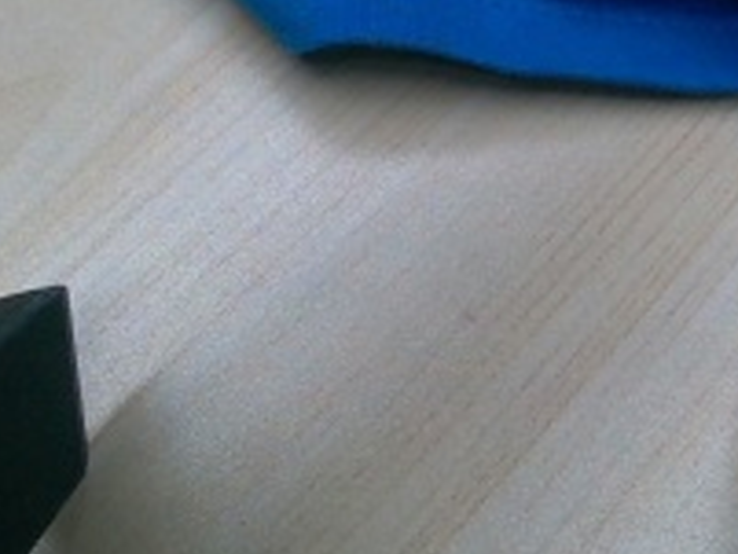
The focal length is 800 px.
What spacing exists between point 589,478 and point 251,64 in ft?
0.26

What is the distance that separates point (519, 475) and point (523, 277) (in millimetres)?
27

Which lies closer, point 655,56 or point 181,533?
point 181,533

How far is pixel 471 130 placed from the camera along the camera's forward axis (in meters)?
0.12

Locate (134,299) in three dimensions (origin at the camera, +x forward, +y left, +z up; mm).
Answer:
(108, 31, -3)

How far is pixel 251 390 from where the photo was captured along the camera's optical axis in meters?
0.10

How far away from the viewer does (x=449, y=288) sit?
10.7cm

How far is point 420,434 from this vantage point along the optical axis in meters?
0.10

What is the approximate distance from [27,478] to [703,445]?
0.249ft

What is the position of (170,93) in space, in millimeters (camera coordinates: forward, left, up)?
(123, 30, 28)

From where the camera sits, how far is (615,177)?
0.11 m

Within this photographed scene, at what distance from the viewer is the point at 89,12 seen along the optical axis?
130mm

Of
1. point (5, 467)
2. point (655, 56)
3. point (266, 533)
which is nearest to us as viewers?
point (5, 467)

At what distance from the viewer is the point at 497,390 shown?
10.1 centimetres

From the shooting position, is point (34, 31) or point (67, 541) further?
point (34, 31)

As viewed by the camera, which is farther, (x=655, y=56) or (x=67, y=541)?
(x=655, y=56)

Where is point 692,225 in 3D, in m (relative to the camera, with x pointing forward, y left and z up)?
(0.110, -0.045, 0.007)

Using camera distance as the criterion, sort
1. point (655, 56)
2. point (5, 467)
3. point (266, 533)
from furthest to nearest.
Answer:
point (655, 56) → point (266, 533) → point (5, 467)

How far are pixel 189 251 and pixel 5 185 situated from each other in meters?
0.03

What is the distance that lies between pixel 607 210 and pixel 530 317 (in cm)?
2.0

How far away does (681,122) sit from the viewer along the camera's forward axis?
0.12 metres

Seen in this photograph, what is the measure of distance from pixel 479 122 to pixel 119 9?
62 millimetres

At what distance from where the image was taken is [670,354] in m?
0.10
